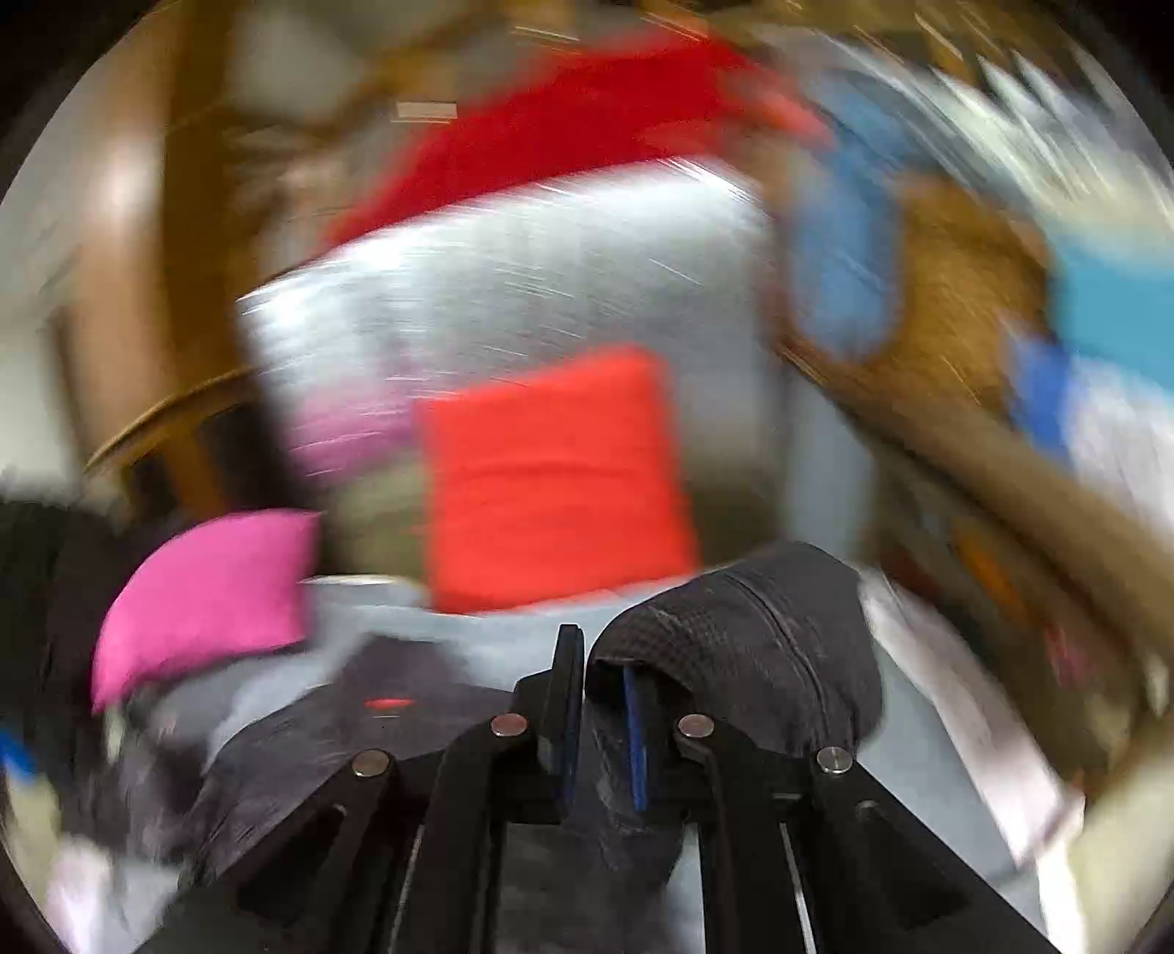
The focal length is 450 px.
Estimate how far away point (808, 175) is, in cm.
34.8
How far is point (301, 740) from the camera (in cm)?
37.9
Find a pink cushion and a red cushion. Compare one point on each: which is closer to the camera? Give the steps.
Pink cushion: pixel (218, 591), depth ≈ 40.8 cm
Red cushion: pixel (556, 494), depth ≈ 66.9 cm
Comparison: 40.8 < 66.9
Answer: pink cushion
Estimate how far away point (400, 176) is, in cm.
59.7
